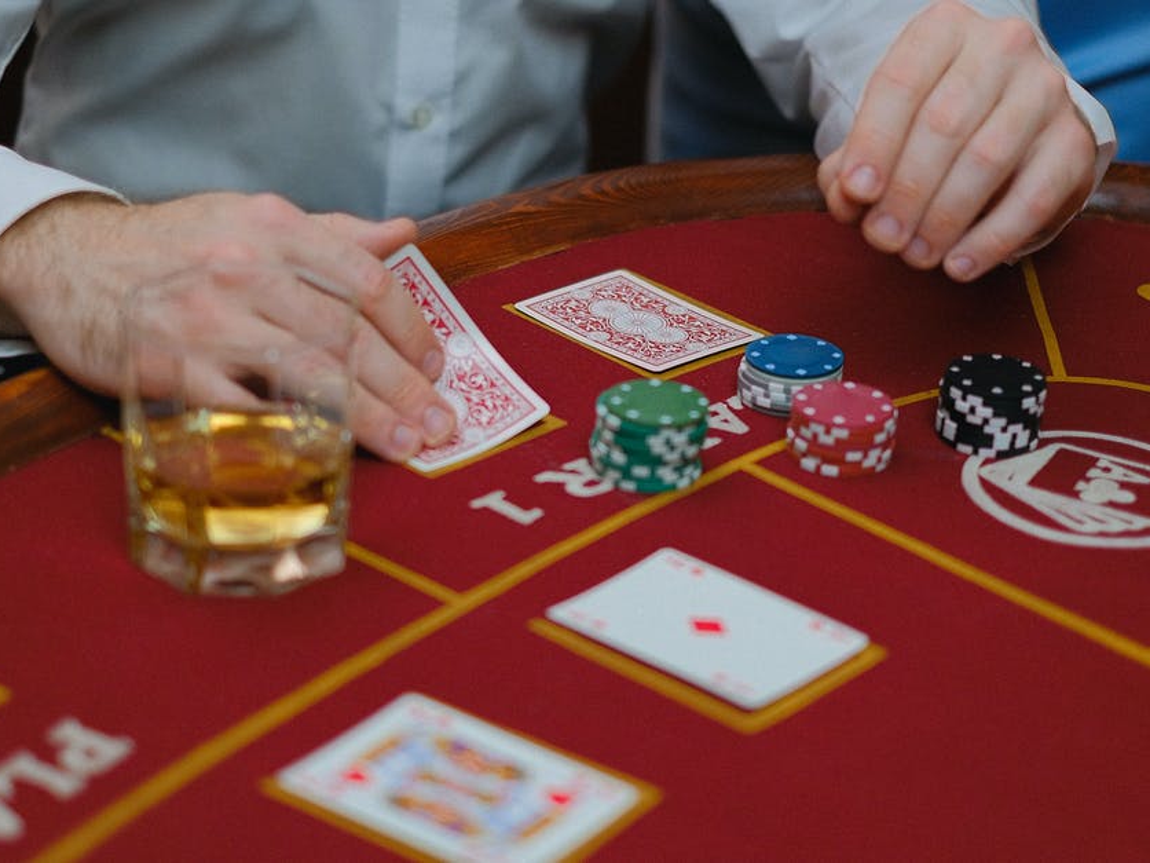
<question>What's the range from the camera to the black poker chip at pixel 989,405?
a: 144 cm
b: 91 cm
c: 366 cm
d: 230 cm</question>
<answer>b</answer>
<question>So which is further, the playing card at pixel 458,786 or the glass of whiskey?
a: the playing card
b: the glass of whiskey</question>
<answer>b</answer>
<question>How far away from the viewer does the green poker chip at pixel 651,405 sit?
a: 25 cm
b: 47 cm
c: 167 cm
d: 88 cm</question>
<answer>d</answer>
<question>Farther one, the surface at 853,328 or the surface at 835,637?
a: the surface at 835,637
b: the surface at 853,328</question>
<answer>b</answer>
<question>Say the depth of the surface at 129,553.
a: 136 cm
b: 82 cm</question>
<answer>b</answer>
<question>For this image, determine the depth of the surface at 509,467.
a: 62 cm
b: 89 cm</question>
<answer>b</answer>
